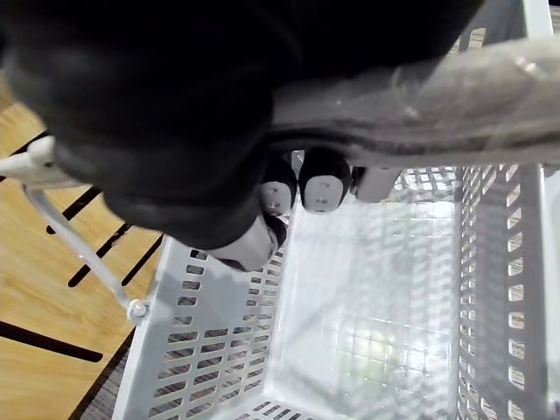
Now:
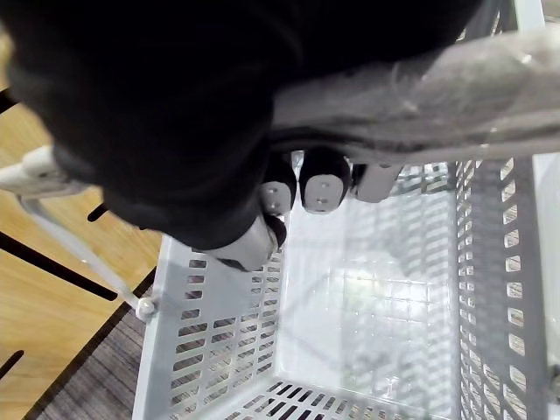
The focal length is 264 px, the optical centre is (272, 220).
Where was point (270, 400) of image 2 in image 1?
out of view
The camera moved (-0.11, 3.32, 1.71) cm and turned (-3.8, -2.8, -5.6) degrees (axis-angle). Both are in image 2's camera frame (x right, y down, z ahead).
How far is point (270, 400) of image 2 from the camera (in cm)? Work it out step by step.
Match in image 1: out of view, so can't triangulate
Estimated depth ≈ 27.6 cm
